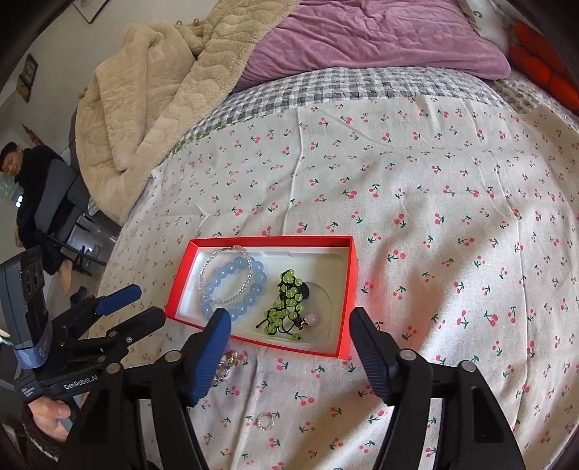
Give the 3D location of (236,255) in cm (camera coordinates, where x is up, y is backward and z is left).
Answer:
(-0.1, -22.0, 5.4)

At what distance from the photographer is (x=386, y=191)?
0.227m

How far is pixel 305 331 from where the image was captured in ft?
0.555

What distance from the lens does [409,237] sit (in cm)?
20.1

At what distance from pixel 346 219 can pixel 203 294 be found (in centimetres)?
17.0

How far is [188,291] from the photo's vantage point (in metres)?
0.224

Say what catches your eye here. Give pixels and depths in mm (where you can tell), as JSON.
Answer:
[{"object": "small ring", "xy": [265, 422]}, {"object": "beige blanket", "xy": [152, 94], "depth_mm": 504}]

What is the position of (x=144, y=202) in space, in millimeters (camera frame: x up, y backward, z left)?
(134, -472, 373)

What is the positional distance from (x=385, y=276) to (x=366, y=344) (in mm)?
125

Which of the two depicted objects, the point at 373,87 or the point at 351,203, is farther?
the point at 373,87

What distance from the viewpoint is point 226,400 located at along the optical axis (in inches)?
7.59

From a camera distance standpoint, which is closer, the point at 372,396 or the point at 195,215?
the point at 372,396

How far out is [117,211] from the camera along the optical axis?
546mm

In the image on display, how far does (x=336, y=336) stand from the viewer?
0.157 metres

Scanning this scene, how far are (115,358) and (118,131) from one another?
0.740m

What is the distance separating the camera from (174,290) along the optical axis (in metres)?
0.213

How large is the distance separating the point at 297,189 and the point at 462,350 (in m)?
0.259

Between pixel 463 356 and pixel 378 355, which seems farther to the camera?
pixel 463 356
